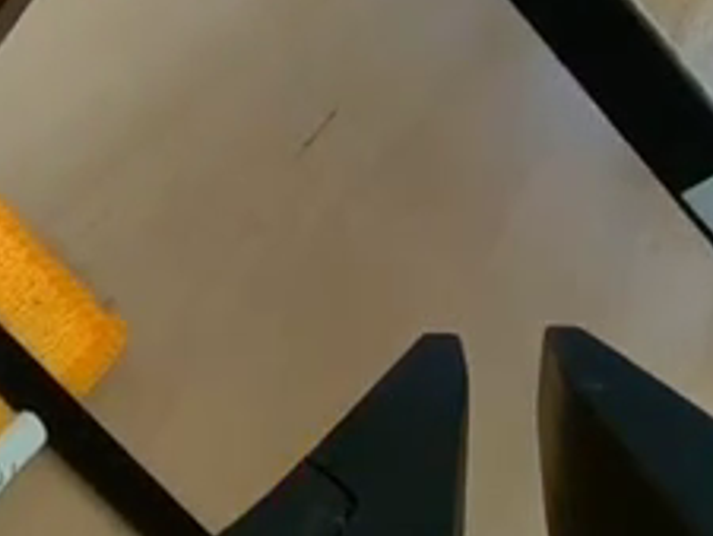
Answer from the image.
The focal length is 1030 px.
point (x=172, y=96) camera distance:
28 cm
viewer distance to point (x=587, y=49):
12 cm
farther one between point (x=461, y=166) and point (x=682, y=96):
point (x=461, y=166)
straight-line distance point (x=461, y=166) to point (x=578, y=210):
6 cm
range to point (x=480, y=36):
40 cm
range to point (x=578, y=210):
39 cm
